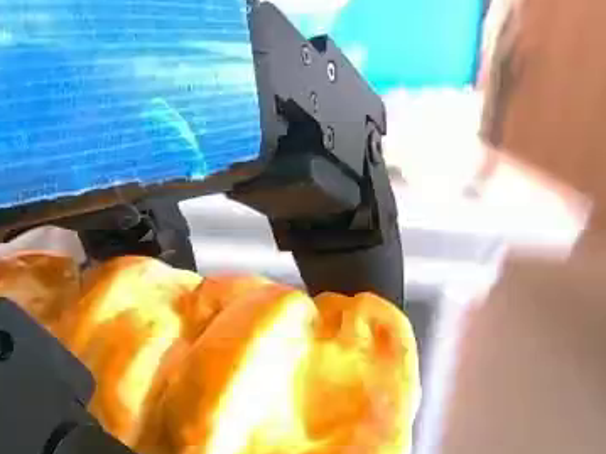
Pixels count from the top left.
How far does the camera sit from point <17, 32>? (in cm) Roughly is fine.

That's 6 cm.

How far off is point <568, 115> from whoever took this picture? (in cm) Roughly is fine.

Close to 317 cm.

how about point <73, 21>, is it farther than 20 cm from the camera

Nope

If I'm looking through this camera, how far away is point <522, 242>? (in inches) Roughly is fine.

Somewhere near 40 in.

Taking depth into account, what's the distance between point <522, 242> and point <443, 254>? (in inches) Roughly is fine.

Around 5 in, point to point.

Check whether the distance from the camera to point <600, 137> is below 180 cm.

Nope

